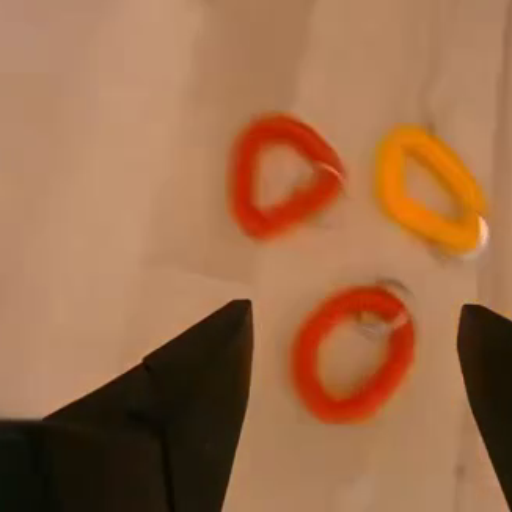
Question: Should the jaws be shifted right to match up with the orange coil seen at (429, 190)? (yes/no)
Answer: yes

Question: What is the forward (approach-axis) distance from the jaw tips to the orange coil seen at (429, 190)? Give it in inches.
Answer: ~4.5 in

